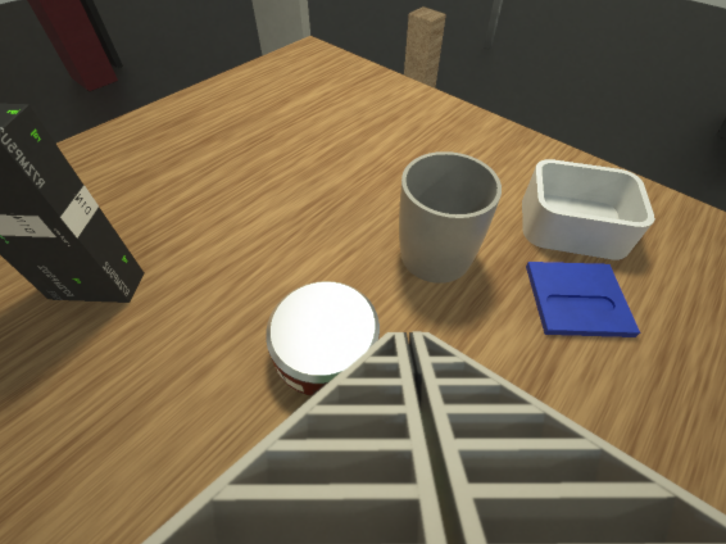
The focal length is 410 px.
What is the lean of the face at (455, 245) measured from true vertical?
~2°
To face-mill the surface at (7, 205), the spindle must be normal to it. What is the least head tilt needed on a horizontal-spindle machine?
~0°
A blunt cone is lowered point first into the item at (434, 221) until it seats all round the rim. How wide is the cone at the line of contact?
~7.2 cm
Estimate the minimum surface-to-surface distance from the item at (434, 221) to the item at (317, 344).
~5.8 cm
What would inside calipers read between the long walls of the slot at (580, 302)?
~1.5 cm
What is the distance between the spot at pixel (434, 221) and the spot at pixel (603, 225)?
~17.1 cm
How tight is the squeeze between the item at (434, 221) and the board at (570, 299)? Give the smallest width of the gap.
~5.0 cm
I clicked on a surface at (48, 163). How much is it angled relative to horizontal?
~90°
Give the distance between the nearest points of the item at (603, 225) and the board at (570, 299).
~1.4 cm
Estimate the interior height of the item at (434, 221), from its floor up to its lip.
~8.8 cm
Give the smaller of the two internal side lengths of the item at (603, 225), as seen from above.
~7.0 cm
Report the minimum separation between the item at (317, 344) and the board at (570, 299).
~13.9 cm
